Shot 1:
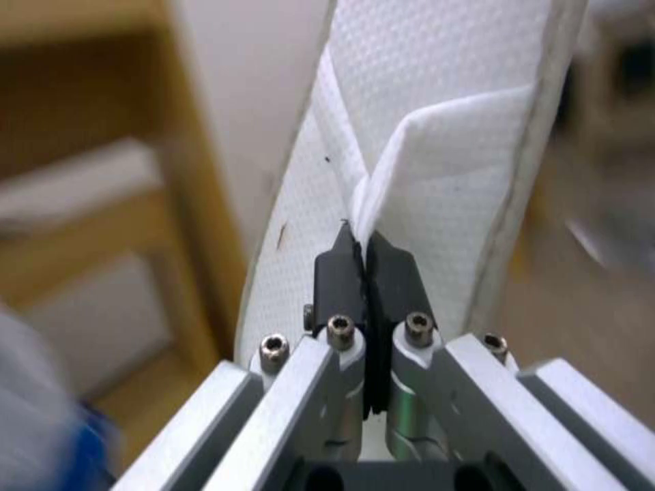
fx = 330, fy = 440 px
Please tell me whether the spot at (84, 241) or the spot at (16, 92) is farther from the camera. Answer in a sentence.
Of the spot at (84, 241) and the spot at (16, 92), the camera is farther from the spot at (84, 241).

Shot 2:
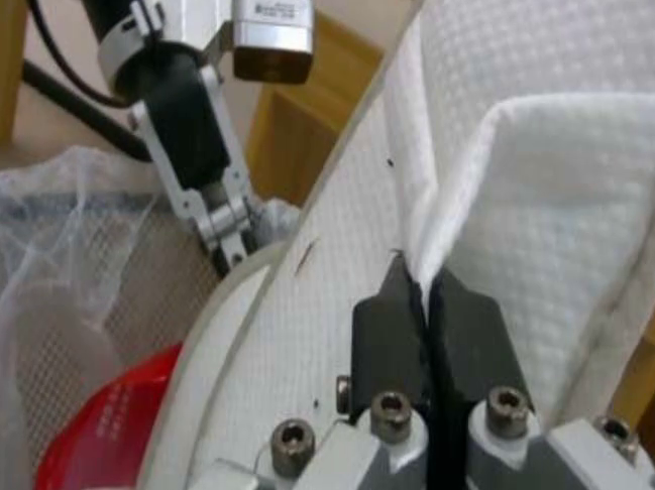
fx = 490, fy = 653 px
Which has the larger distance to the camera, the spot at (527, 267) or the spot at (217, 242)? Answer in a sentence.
Ranking the spot at (527, 267) and the spot at (217, 242) by depth, the farther comes out as the spot at (217, 242).

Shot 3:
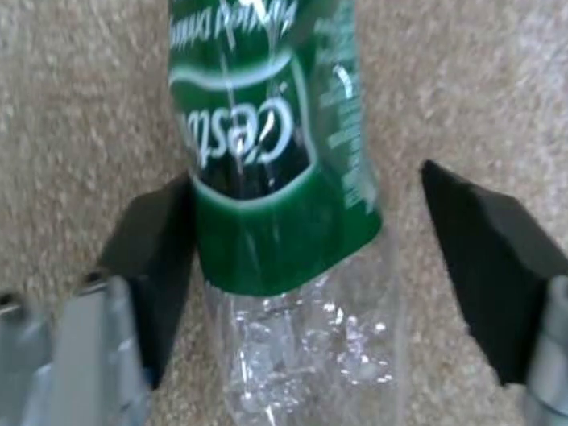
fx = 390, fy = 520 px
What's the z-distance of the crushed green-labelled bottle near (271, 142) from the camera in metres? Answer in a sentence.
In camera coordinates, the crushed green-labelled bottle near (271, 142) has a depth of 0.096 m.

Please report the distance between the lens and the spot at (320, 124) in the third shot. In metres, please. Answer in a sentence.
Judging by eye, the spot at (320, 124) in the third shot is 0.098 m from the camera.

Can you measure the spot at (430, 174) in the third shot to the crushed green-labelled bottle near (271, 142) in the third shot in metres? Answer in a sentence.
The straight-line distance between the spot at (430, 174) in the third shot and the crushed green-labelled bottle near (271, 142) in the third shot is 0.058 m.

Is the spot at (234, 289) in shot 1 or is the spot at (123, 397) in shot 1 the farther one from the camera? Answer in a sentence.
From the camera's viewpoint, the farther of the spot at (234, 289) in shot 1 and the spot at (123, 397) in shot 1 is the spot at (123, 397) in shot 1.

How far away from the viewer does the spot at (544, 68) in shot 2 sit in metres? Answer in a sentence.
Measured from the camera, the spot at (544, 68) in shot 2 is 0.139 m away.

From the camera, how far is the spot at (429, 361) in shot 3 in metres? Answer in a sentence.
From the lens, the spot at (429, 361) in shot 3 is about 0.161 m away.

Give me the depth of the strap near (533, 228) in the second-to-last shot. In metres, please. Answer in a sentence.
From the lens, the strap near (533, 228) in the second-to-last shot is about 0.129 m away.

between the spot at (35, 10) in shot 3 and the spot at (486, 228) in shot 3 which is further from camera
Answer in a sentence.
Checking the spot at (35, 10) in shot 3 against the spot at (486, 228) in shot 3, the farther from the camera turns out to be the spot at (35, 10) in shot 3.

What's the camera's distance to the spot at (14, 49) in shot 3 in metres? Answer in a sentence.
Along the camera's viewing axis, the spot at (14, 49) in shot 3 is 0.135 m out.

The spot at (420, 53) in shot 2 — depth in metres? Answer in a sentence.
From where the picture was taken, the spot at (420, 53) in shot 2 is about 0.177 m away.

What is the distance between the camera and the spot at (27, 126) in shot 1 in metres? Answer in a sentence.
The camera's distance to the spot at (27, 126) in shot 1 comes out to 0.575 m.

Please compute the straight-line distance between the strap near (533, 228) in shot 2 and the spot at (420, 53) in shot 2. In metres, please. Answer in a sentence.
The actual distance between the strap near (533, 228) in shot 2 and the spot at (420, 53) in shot 2 is close to 0.071 m.

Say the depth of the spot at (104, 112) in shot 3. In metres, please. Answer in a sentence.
The estimated depth of the spot at (104, 112) in shot 3 from the camera is 0.140 m.

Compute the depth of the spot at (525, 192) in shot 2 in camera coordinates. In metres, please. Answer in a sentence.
Seen from the camera, the spot at (525, 192) in shot 2 lies at a depth of 0.132 m.

